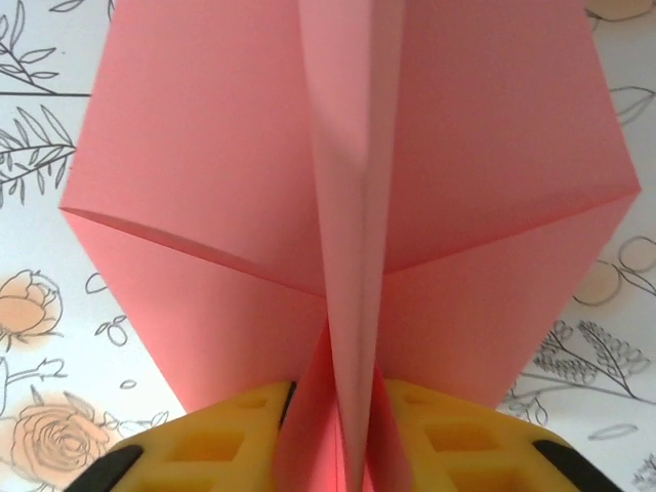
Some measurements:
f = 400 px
Estimate the distance from the camera to pixel (300, 442). Report lengths in mm.

73 mm

Is it the case that pixel (31, 475) lies farther from the camera than the salmon-pink paper plane at (482, 154)? Write 1 for yes and 0 for no.

1

Tell me the distance between the camera and pixel (59, 244). Report lengths in mm.

95 mm

